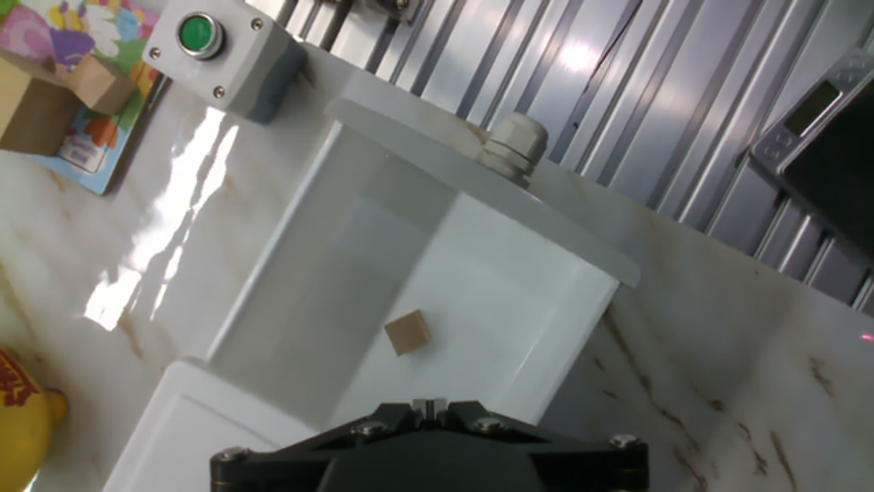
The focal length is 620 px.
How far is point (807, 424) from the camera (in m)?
0.451
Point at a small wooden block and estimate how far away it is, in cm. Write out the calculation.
Position in the image: (407, 332)
Edges: (392, 341), (425, 324)
Span in the image = √((425 − 392)² + (341 − 324)²) = 37 px
True span ≈ 2.2 cm
Depth = focal length × true span / span in the image = 620 × 2.2 / 37 = 36.9 cm
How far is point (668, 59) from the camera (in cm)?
45.9
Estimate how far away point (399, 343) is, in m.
0.361
